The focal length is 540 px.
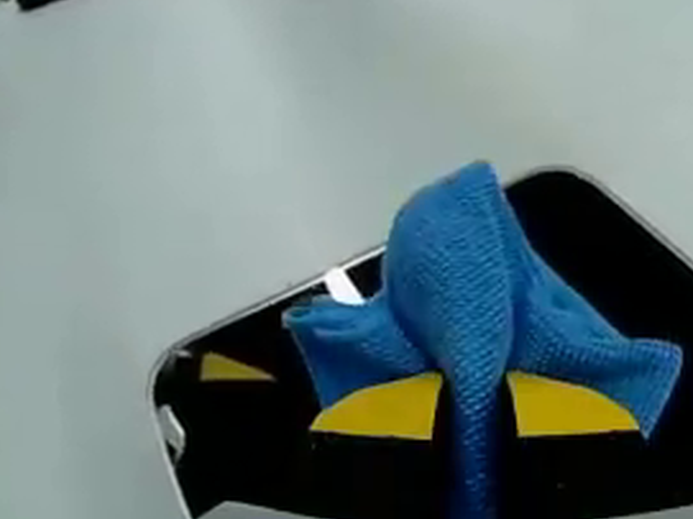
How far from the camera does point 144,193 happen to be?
0.708 ft

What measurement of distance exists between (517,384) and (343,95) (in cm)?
16.7

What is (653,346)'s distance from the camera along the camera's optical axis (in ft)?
0.368

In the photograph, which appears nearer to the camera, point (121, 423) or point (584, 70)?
point (121, 423)

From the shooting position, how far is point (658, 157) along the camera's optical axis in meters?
0.178

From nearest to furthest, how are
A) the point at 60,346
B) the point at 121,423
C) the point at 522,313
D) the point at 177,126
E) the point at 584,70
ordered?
the point at 522,313
the point at 121,423
the point at 60,346
the point at 584,70
the point at 177,126

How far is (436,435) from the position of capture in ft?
0.304

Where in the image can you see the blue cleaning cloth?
(479, 292)

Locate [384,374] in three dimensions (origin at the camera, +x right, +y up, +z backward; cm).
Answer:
(0.9, -2.8, -13.0)

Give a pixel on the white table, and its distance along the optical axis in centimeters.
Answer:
[441,24], 26.1 centimeters

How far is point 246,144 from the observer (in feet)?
0.734

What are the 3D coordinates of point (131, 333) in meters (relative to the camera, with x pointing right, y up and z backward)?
(-0.073, -0.028, -0.173)

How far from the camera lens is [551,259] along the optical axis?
15.6cm

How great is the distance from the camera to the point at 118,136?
0.244m

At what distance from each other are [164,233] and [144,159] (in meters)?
0.051

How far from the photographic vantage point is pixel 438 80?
22.9 cm

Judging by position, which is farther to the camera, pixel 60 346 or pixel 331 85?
pixel 331 85

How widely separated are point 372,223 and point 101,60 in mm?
234

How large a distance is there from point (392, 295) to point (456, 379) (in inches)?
1.17
